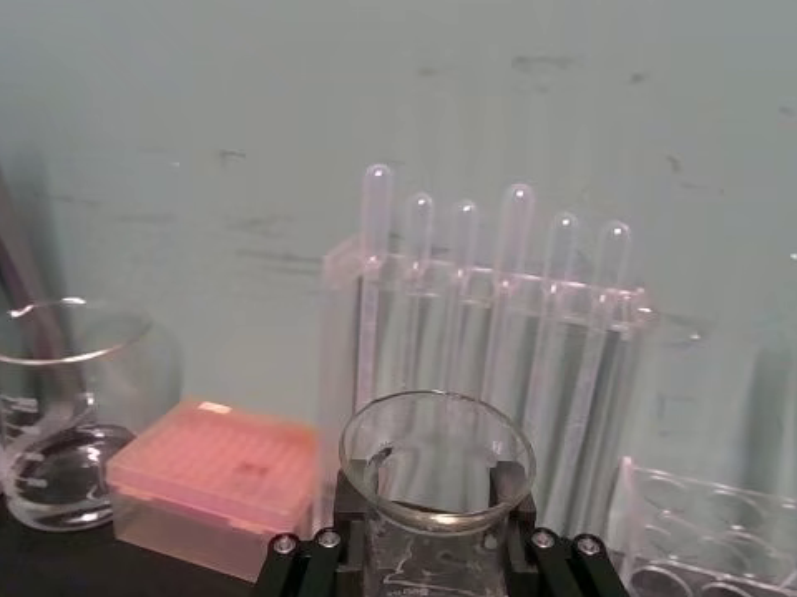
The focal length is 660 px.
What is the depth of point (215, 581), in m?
0.362
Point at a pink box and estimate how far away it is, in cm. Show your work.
Pixel: (215, 480)
Edges: (111, 461), (309, 510)
Size in the image = sqrt((309 - 111)^2 + (510 - 461)^2) = 204 px
Actual size ≈ 11.9 cm
Depth = focal length * actual size / size in the image = 660 * 11.9 / 204 = 38.5 cm
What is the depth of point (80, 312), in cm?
41.8
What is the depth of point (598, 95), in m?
0.328
